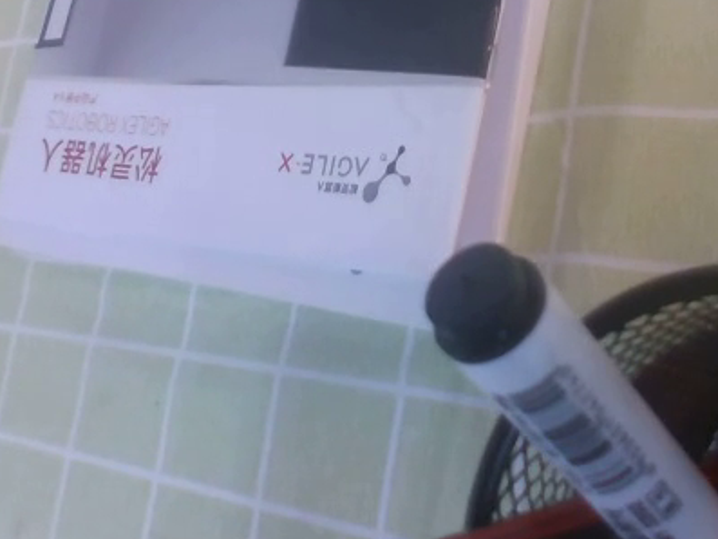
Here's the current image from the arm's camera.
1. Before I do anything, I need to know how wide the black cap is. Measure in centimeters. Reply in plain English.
Just about 1.5 cm.
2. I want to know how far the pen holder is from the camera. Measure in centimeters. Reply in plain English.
The depth is 17.3 cm.
